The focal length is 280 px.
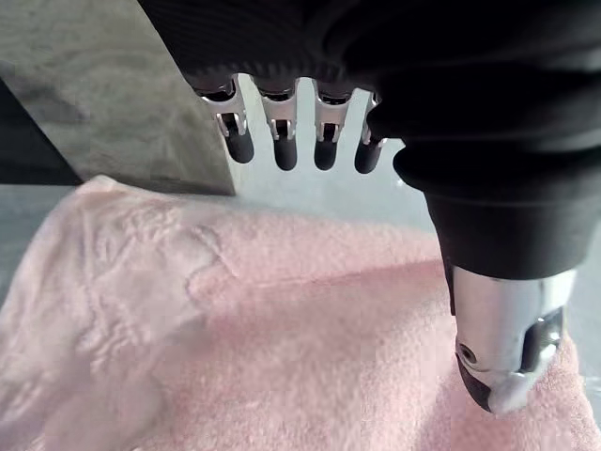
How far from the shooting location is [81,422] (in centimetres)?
20.1

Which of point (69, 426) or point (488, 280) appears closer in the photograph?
point (488, 280)

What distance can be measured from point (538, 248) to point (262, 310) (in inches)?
8.85

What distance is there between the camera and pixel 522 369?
0.274ft

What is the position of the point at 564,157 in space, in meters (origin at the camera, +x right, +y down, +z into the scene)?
(0.045, -0.014, 0.050)

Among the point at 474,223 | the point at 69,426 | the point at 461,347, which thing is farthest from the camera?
the point at 69,426

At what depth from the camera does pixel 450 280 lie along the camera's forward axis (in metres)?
0.086

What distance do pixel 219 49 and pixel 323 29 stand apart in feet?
0.098

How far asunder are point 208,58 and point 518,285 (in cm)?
9.8

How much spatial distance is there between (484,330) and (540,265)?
27 millimetres

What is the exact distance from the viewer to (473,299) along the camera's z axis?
0.259 feet

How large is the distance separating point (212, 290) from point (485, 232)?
0.808 ft

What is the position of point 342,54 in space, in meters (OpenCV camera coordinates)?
(0.007, -0.038, 0.061)

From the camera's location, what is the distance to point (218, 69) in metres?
0.082

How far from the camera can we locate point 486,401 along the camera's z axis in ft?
0.313

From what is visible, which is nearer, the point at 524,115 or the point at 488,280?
the point at 524,115

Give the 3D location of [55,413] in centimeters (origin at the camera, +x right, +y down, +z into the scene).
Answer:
(-18.2, 12.9, 20.3)

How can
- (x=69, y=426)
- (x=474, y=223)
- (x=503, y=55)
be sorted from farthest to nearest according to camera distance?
(x=69, y=426) > (x=474, y=223) > (x=503, y=55)

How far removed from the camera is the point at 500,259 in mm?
67

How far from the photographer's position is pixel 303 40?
6.3cm

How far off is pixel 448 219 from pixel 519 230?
1.4cm

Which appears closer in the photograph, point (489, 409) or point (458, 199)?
point (458, 199)

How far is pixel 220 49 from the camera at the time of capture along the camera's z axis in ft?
0.238
